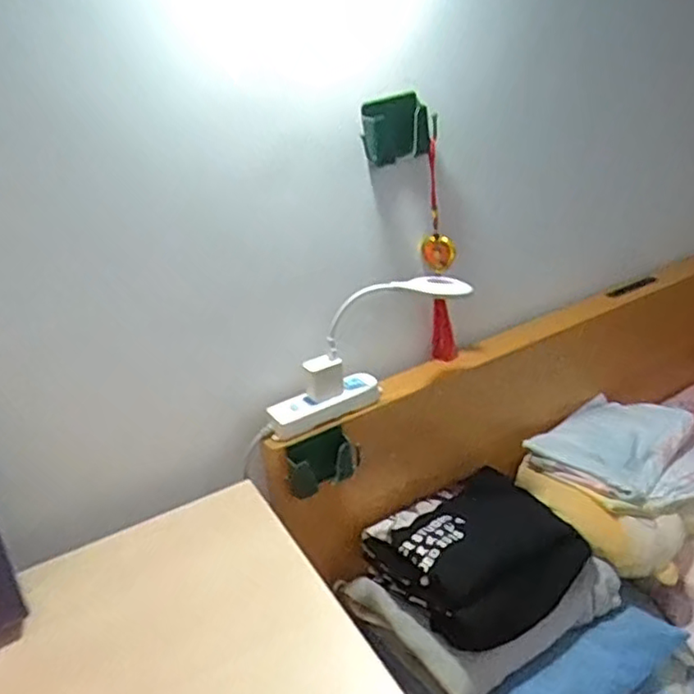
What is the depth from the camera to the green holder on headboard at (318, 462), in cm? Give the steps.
Opposite edges: (286, 479), (358, 446)
Actual size across the line of sight ≈ 11.4 cm
Apparent size = sqrt((358 - 286)^2 + (479 - 446)^2) = 79 px
Focal length ≈ 650 px
Depth = focal length * actual size / apparent size = 650 * 11.4 / 79 = 93.8 cm
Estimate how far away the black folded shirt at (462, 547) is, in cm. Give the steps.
Opposite edges: (414, 502), (542, 620)
Actual size across the line of sight ≈ 26.8 cm
Apparent size = sqrt((542 - 414)^2 + (620 - 502)^2) = 174 px
Depth = focal length * actual size / apparent size = 650 * 26.8 / 174 = 100.1 cm
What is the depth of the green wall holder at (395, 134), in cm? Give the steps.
Opposite edges: (360, 137), (429, 120)
Actual size across the line of sight ≈ 10.0 cm
Apparent size = sqrt((429 - 360)^2 + (137 - 120)^2) = 71 px
Depth = focal length * actual size / apparent size = 650 * 10.0 / 71 = 91.5 cm
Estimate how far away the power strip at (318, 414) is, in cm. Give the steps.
Opposite edges: (271, 427), (378, 383)
Actual size across the line of sight ≈ 17.5 cm
Apparent size = sqrt((378 - 271)^2 + (427 - 383)^2) = 116 px
Depth = focal length * actual size / apparent size = 650 * 17.5 / 116 = 98.1 cm
